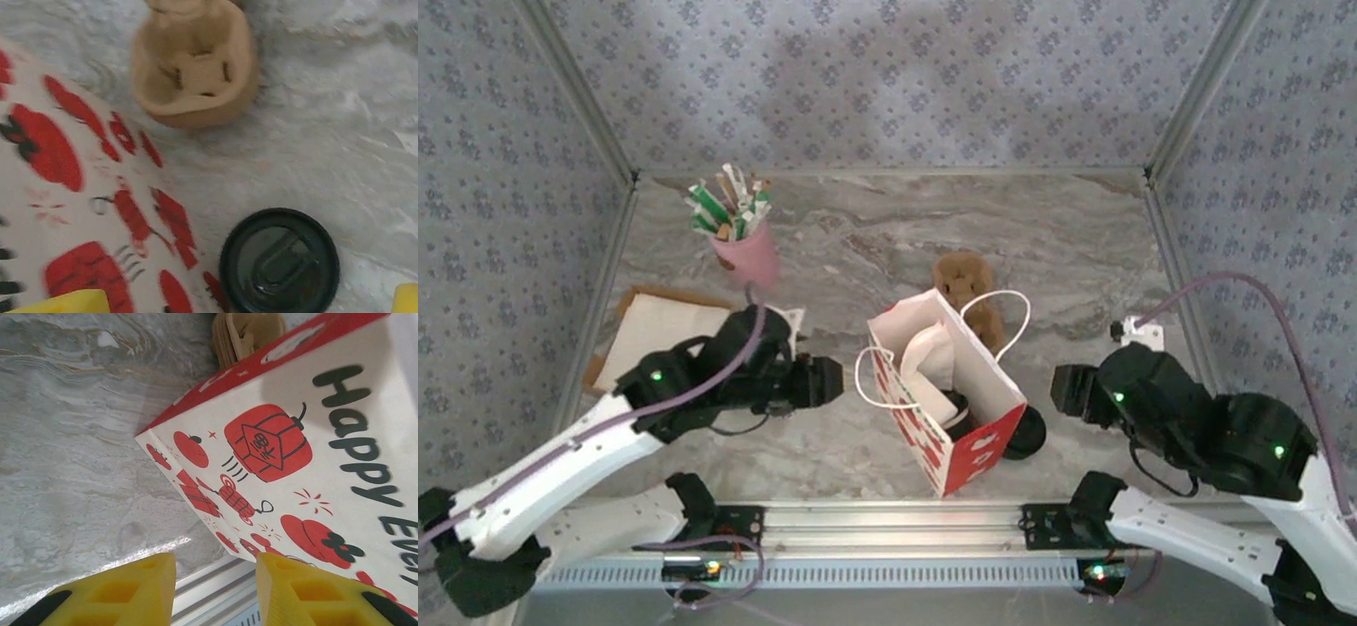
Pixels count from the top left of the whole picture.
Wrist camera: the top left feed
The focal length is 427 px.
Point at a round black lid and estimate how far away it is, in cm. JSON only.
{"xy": [280, 268], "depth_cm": 30.6}
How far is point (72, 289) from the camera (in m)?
0.177
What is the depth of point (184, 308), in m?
0.264
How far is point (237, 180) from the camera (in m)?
0.388
